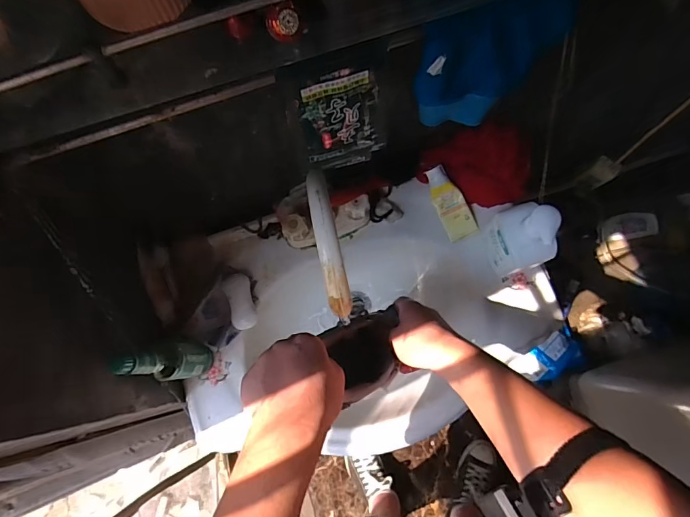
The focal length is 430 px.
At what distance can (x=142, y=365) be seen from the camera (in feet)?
1.527

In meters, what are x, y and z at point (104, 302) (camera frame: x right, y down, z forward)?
(-0.281, 0.052, 0.497)

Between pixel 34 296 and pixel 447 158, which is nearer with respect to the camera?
pixel 34 296

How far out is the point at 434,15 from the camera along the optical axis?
241mm

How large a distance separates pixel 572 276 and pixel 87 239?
4.366 feet

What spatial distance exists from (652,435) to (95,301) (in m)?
1.161

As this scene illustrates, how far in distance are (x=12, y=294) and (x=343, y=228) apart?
424 millimetres

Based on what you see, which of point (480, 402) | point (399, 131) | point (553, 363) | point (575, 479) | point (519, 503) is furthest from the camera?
point (553, 363)

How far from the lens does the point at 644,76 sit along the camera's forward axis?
27.72 inches

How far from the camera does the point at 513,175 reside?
25.47 inches

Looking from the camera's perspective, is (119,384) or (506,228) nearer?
(119,384)

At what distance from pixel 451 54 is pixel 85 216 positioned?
42.2cm

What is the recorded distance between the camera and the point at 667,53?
65.7 cm

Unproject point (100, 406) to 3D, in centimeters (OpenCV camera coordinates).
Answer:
(-26.5, 16.0, 46.0)

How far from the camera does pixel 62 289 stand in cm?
43.1

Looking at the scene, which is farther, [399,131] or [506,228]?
[399,131]

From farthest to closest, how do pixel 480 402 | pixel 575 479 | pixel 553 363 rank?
pixel 553 363 > pixel 480 402 > pixel 575 479

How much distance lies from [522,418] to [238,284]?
0.451 metres

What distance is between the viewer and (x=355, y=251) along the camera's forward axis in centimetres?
76.5

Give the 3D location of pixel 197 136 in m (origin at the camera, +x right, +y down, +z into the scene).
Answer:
(-0.168, -0.140, 0.488)

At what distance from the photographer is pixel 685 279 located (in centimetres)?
116.8

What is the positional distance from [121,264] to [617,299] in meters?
1.333

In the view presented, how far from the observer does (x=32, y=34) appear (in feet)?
0.694
